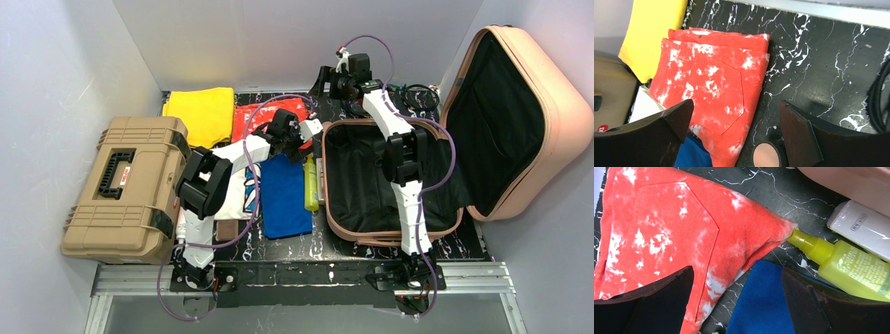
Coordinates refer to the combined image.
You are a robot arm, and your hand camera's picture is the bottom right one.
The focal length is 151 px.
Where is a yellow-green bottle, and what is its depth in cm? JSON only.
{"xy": [852, 271], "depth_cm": 12.8}
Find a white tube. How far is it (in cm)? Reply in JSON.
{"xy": [863, 226], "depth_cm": 12.2}
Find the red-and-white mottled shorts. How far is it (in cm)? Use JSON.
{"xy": [663, 236], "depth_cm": 20.3}
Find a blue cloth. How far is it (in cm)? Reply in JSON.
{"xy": [761, 306], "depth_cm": 18.0}
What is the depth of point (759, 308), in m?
0.182
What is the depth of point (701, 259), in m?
0.185
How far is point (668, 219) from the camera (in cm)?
19.5
